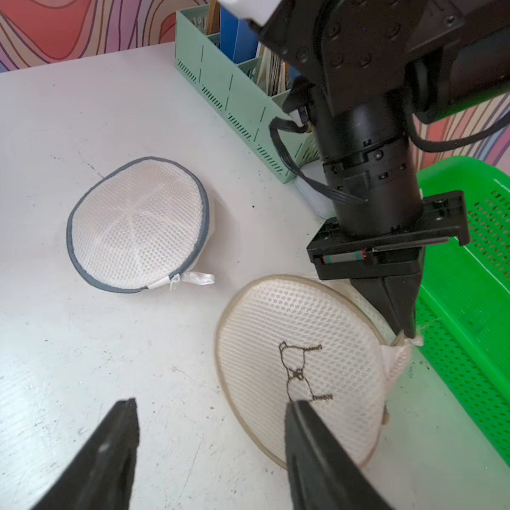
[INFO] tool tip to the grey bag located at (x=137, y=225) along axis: 212 mm
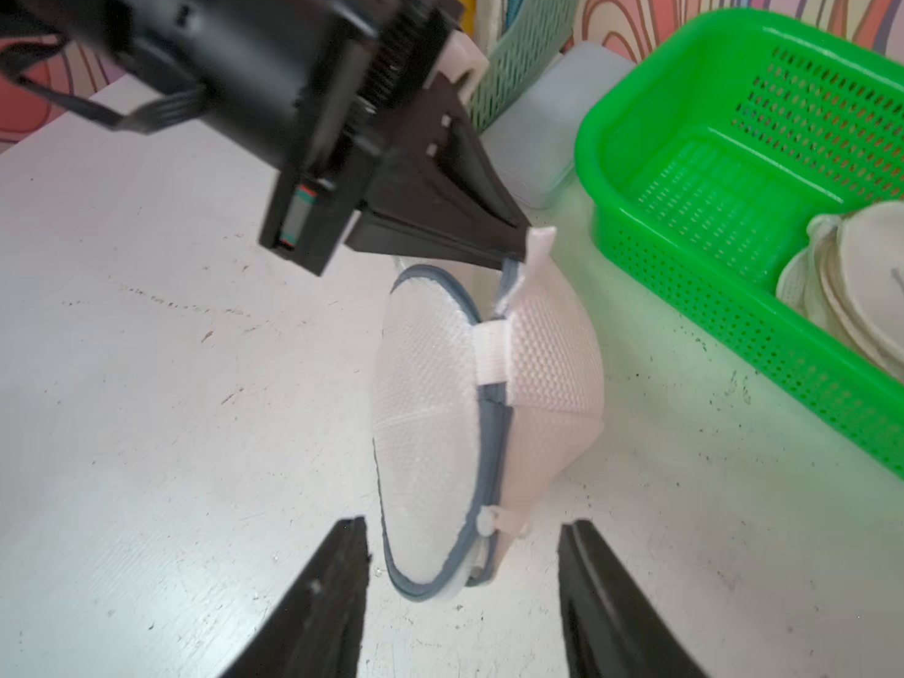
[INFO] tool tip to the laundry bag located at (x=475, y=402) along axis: 69 mm
